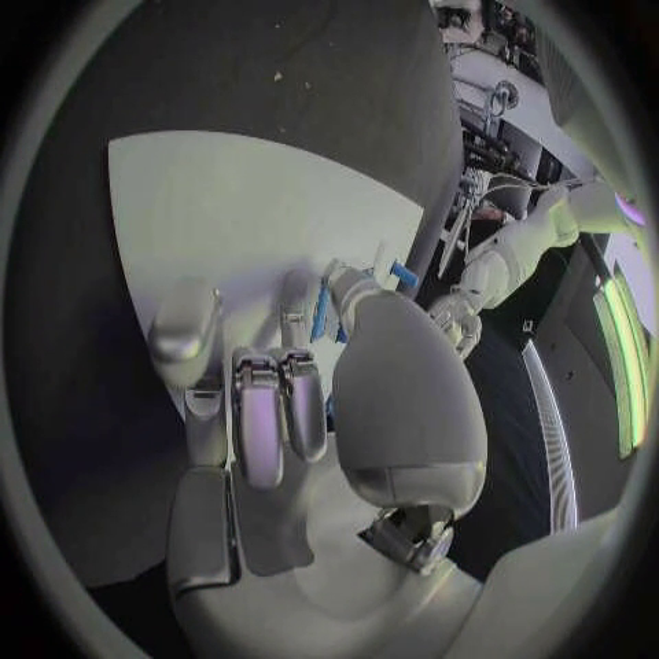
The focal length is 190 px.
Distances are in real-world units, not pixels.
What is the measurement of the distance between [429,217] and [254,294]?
411 mm

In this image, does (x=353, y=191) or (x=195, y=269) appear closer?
(x=195, y=269)

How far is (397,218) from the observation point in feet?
0.730

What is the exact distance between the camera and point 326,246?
14.2cm

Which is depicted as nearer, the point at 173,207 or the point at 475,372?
the point at 173,207

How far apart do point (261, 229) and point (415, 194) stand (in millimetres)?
256

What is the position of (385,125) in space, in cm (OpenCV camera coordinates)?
(5.3, -14.5, 12.2)

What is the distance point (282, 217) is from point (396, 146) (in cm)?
14.7

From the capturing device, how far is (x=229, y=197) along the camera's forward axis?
0.071m

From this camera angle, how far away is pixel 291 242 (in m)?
0.114

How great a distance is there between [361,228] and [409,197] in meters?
0.129

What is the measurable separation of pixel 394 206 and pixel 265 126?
182 mm

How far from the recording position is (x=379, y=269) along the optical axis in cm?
23.9

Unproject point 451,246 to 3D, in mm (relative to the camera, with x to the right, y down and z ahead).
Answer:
(1152, -600, 1411)

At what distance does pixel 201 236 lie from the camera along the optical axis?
0.069 meters

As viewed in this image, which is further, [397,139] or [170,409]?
[397,139]

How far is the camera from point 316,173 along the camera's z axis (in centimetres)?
10.2

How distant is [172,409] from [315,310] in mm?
131

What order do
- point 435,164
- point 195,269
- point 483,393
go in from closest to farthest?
point 195,269 < point 435,164 < point 483,393

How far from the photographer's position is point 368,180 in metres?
0.143

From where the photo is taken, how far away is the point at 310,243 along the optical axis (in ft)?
0.420

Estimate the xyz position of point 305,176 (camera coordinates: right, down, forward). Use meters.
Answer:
(-0.012, -0.073, 0.097)

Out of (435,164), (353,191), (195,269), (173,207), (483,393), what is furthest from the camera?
(483,393)
